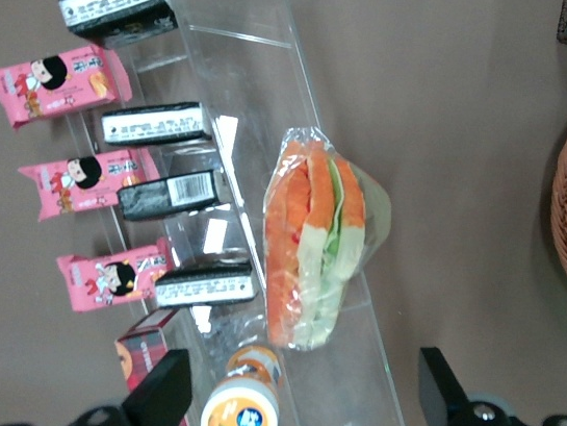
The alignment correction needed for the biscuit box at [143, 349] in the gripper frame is 15 cm left and 8 cm down.
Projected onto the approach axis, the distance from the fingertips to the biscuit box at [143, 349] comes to 17 cm.
